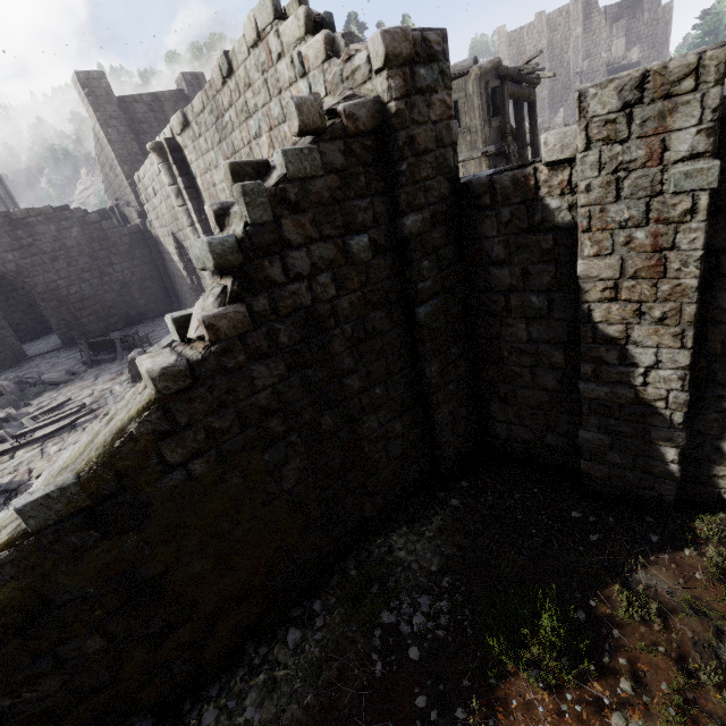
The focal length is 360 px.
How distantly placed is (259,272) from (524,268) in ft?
13.8

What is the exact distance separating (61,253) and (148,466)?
65.2ft

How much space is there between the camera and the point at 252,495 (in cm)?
509

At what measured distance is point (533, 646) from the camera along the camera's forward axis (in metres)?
4.64

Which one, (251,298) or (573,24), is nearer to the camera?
(251,298)

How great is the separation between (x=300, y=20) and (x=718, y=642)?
34.1 ft

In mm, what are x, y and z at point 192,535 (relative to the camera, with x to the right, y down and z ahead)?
(-2190, 2219, 4656)

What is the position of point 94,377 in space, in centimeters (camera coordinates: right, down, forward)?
(-964, 51, 1305)

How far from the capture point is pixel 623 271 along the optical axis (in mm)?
4875

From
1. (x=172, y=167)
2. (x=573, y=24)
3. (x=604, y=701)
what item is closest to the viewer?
(x=604, y=701)

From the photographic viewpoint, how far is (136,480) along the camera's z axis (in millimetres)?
4156

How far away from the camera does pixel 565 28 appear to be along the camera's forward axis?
4991cm

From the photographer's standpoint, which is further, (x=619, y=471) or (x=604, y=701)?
(x=619, y=471)

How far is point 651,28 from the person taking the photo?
4744cm

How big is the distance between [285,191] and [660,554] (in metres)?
7.52

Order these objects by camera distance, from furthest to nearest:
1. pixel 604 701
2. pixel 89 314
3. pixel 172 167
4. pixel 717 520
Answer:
pixel 89 314, pixel 172 167, pixel 717 520, pixel 604 701

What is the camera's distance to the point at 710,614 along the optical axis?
4.64 m

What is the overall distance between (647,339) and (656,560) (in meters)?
3.32

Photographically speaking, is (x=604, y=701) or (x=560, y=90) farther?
(x=560, y=90)

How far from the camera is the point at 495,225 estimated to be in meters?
5.93

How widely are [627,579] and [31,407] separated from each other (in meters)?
15.8

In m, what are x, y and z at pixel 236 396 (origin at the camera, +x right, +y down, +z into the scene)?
(-1.65, 0.44, 4.72)

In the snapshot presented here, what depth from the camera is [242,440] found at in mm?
4879
